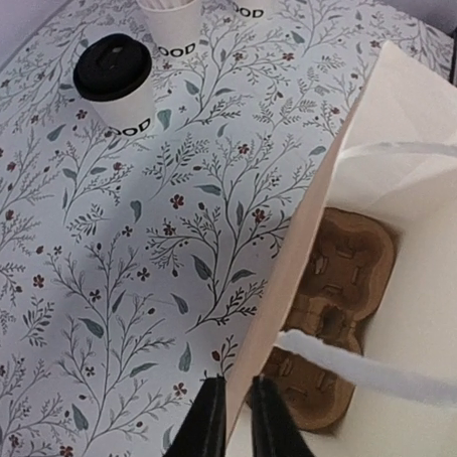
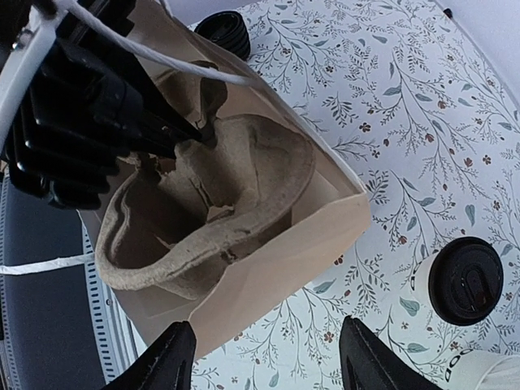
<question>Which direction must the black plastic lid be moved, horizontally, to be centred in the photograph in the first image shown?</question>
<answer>right</answer>
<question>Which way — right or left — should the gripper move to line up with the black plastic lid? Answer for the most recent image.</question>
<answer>right</answer>
